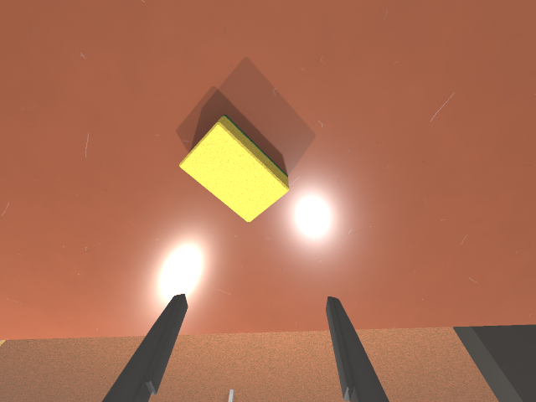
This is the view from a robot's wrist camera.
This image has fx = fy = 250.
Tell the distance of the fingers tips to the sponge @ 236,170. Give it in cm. About 15.7 cm straight-line.
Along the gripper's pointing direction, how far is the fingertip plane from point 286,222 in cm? Approx. 19.2 cm.
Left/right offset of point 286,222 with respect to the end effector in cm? Best guess: 2.5 cm to the right.
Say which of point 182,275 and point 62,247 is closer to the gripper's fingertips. The answer is point 182,275.
